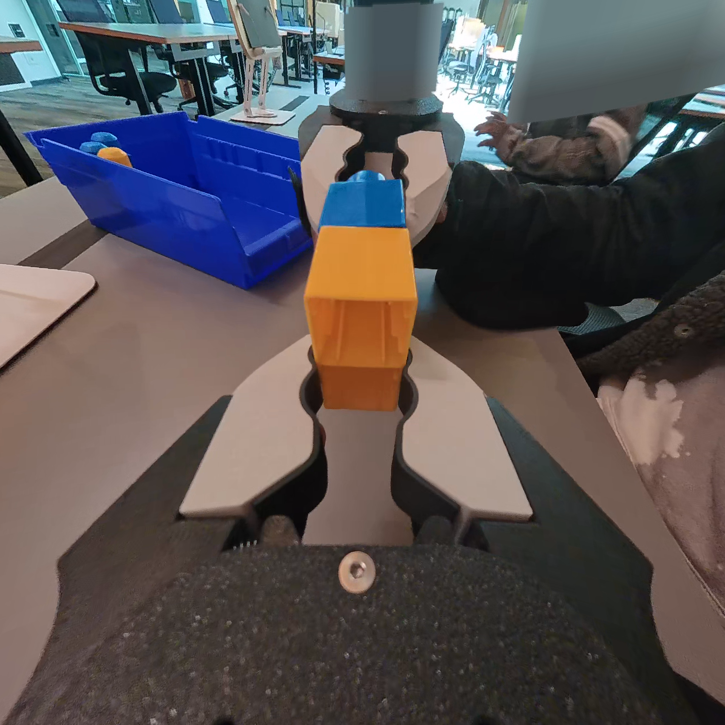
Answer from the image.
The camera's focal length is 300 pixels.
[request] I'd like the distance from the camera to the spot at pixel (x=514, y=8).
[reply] 4705 mm or so.
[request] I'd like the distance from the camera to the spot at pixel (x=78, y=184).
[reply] 351 mm or so.
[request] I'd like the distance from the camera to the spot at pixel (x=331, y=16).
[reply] 4188 mm or so.
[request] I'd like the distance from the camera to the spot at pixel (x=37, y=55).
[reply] 4050 mm or so.
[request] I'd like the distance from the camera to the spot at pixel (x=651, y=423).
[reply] 261 mm or so.
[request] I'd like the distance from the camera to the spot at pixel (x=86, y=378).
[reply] 247 mm or so.
